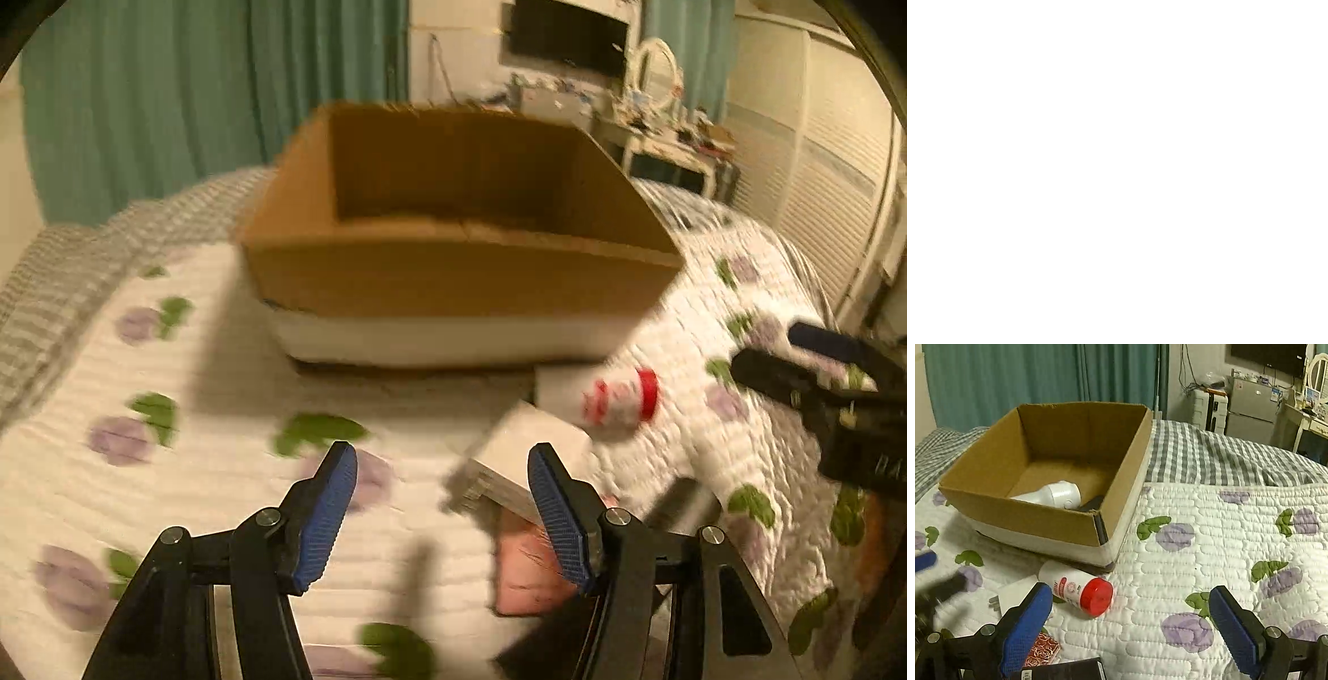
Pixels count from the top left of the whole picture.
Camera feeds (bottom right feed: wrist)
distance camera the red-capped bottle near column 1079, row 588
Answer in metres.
0.181 m
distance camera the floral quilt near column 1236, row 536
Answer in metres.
0.237 m
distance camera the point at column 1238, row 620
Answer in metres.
0.071 m
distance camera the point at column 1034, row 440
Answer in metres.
0.340 m
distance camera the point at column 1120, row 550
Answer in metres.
0.246 m
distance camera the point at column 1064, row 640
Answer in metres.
0.172 m
